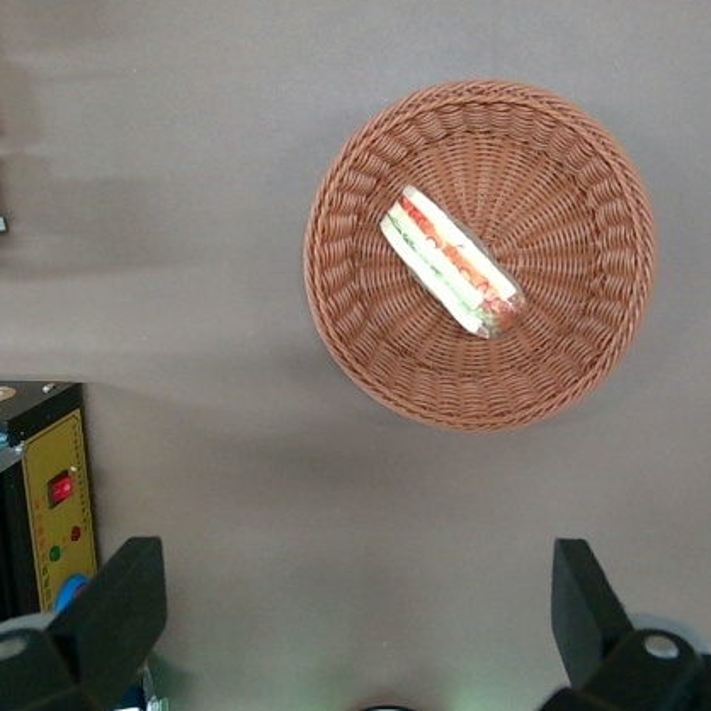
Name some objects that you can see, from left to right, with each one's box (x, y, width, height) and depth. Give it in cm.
1. brown wicker basket: [304, 80, 351, 350], 58.3 cm
2. packaged bread: [379, 185, 147, 153], 51.8 cm

